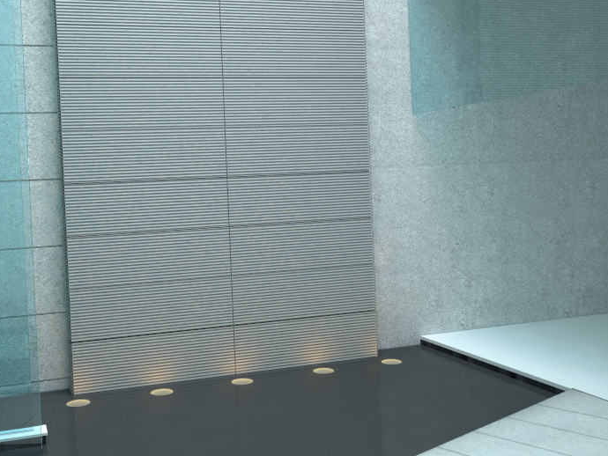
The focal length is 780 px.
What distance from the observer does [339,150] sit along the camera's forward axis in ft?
16.8

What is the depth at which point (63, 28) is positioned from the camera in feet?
14.5

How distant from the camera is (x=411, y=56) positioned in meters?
5.49

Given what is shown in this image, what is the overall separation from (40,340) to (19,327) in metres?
1.95

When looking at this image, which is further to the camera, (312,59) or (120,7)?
(312,59)

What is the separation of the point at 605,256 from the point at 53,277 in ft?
13.6

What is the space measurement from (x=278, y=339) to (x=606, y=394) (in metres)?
1.94

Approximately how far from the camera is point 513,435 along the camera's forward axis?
3.52 m

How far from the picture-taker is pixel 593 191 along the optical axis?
6.14 metres

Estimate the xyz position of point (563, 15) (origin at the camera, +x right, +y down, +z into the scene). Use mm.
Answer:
(1334, -1097, 4049)

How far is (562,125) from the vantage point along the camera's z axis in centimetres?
601

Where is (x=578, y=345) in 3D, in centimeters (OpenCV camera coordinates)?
(177, 75, 519)

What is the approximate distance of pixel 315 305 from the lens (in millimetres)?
5112

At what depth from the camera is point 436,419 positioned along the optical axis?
3954 millimetres

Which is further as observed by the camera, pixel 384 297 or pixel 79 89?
pixel 384 297

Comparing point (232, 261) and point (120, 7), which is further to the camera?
point (232, 261)

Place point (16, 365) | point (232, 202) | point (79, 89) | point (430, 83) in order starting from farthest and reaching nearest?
point (430, 83)
point (232, 202)
point (79, 89)
point (16, 365)

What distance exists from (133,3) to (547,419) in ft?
10.5

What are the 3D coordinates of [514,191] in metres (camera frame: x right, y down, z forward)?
(1.55, -0.27, 5.87)

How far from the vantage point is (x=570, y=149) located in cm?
605

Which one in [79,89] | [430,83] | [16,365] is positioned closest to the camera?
[16,365]

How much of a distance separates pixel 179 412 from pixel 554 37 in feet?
9.19

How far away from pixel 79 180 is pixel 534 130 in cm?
337
